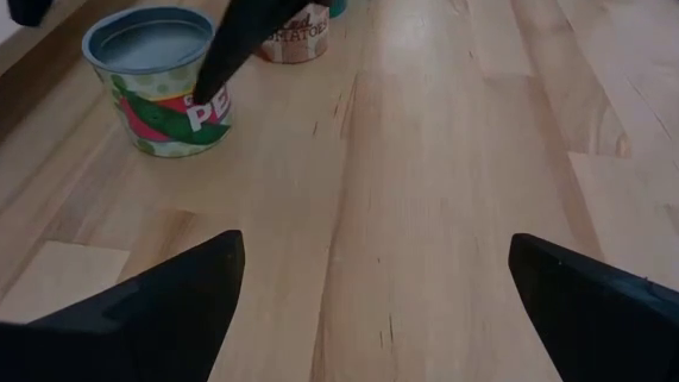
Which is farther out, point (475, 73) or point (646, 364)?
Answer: Point (475, 73).
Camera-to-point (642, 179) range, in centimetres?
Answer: 22.9 cm.
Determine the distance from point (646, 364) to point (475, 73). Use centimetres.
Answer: 25.8 cm.
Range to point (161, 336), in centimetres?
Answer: 6.7 cm.
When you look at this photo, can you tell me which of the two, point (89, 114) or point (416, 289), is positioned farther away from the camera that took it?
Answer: Point (89, 114).
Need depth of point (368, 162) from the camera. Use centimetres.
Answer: 22.8 cm.
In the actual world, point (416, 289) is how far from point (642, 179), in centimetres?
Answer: 16.7 cm.
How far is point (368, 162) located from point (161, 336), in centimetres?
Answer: 17.3 cm.
